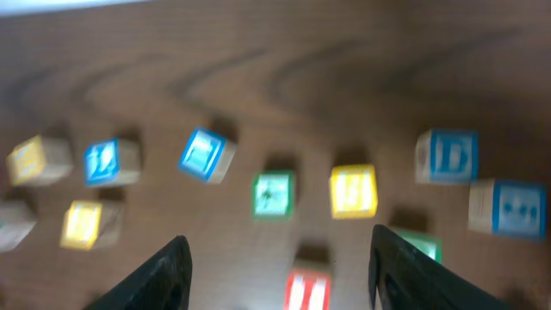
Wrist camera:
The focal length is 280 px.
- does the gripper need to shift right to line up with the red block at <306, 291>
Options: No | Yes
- Yes
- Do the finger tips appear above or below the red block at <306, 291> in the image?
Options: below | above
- above
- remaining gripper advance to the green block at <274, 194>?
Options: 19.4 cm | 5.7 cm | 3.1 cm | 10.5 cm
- 10.5 cm
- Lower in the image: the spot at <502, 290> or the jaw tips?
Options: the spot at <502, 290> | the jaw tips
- the spot at <502, 290>
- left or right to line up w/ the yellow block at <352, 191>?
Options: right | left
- right
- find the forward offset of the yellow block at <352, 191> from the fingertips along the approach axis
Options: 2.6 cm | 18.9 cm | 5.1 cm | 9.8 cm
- 9.8 cm
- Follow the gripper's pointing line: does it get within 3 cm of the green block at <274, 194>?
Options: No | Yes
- No
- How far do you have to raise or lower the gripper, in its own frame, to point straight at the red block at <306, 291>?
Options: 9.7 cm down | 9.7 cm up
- 9.7 cm down
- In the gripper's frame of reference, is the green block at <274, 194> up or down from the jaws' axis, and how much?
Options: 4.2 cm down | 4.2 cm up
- 4.2 cm down
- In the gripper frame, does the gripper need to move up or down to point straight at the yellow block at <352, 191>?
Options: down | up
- down
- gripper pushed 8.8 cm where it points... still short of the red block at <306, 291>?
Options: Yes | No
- No
